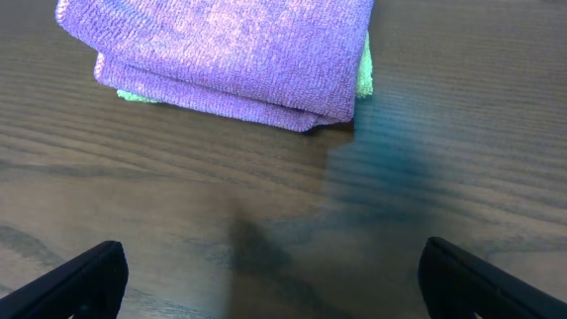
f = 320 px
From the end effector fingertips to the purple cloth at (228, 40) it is 9.9 centimetres.
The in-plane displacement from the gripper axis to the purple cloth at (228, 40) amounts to 1.7 centimetres left and 4.9 centimetres up.
